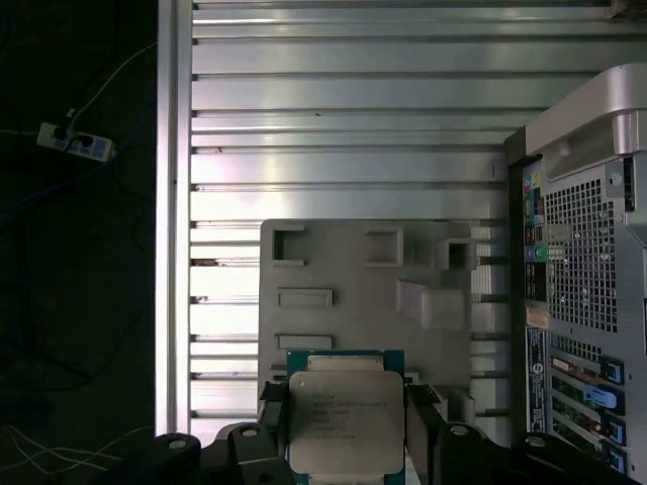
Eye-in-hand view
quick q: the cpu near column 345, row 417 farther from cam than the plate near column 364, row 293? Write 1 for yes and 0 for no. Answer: 0
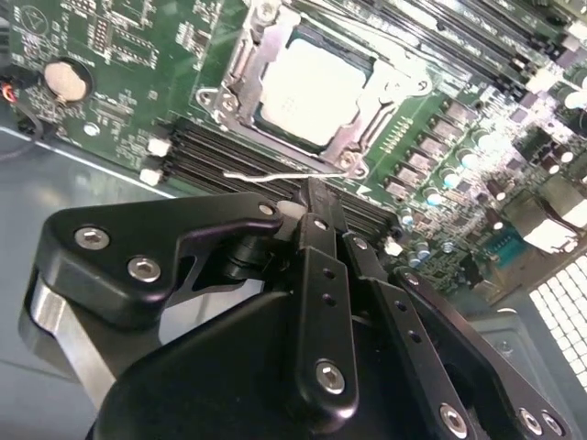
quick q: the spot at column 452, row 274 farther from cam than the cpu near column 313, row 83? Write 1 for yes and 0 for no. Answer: 1
